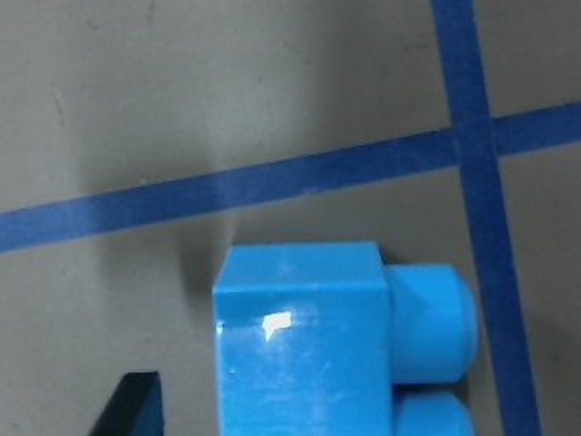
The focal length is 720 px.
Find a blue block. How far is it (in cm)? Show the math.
Position in the image: (323, 328)
Edge pixels: (217, 368), (465, 368)
Span in pixels = 465 - 217 = 248 px
Physical span: about 5.6 cm
Depth = focal length * physical span / span in pixels = 720 * 5.6 / 248 = 16.3 cm
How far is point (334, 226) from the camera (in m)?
0.186
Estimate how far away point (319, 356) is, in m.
0.153
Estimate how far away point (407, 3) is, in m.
0.177
